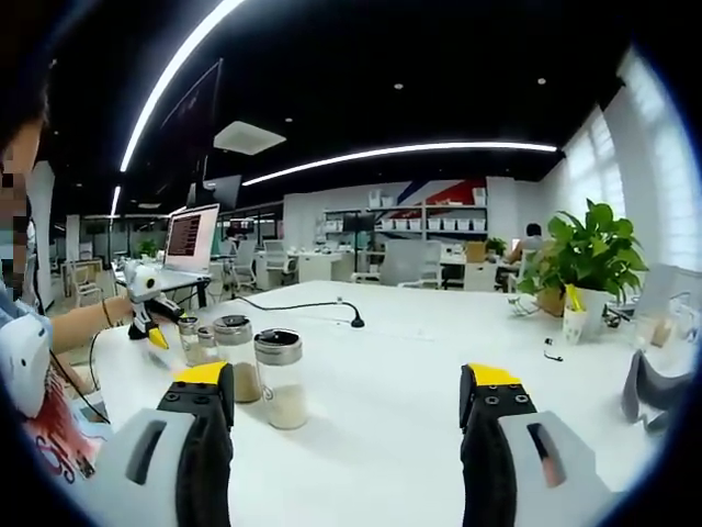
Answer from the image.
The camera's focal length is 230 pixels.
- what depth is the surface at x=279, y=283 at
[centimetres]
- 411.1 centimetres
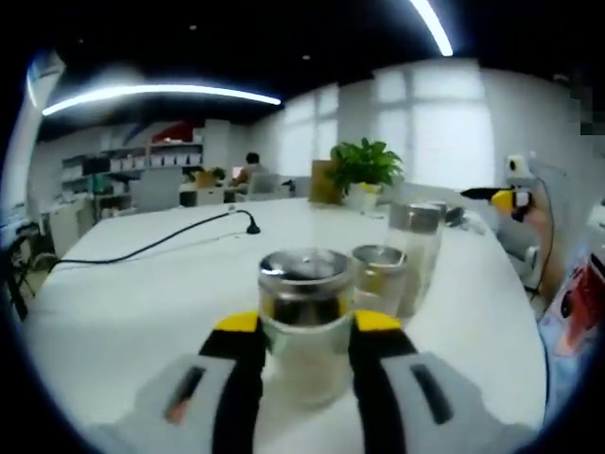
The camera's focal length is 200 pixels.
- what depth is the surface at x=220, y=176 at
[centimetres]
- 294.2 centimetres
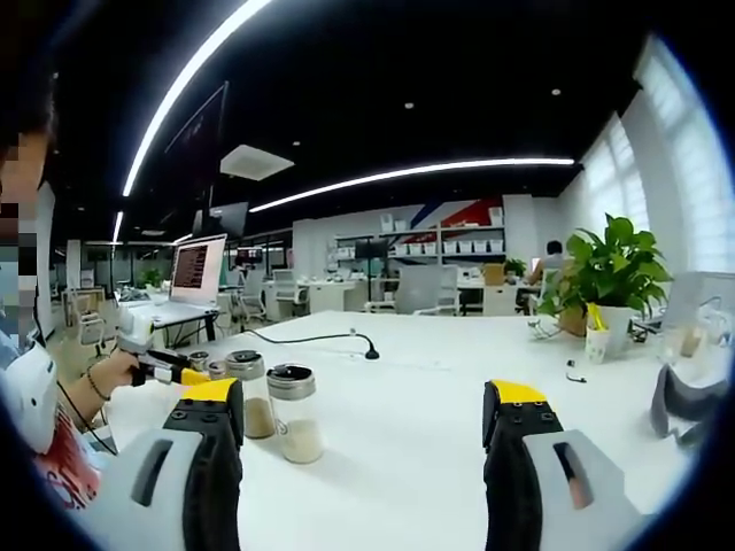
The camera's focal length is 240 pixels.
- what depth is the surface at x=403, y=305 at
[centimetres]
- 213.1 centimetres
